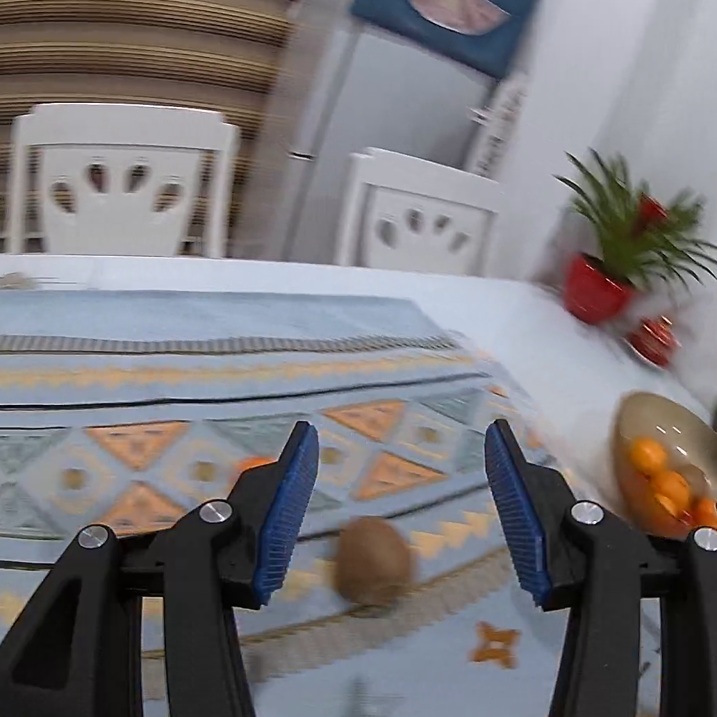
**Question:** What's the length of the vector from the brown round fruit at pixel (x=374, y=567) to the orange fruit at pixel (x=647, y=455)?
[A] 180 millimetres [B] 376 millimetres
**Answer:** B

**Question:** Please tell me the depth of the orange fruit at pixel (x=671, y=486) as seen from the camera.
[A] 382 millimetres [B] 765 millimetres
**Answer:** A

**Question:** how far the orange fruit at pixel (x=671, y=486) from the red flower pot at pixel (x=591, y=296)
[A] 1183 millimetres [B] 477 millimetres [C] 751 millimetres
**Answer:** B

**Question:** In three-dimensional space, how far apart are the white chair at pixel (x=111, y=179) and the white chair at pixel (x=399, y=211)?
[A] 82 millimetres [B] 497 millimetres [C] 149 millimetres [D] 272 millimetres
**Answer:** B

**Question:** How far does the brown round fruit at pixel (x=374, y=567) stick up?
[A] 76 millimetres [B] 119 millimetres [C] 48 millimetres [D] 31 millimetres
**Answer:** C

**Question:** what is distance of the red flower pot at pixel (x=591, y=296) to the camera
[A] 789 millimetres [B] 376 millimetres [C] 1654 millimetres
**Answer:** A

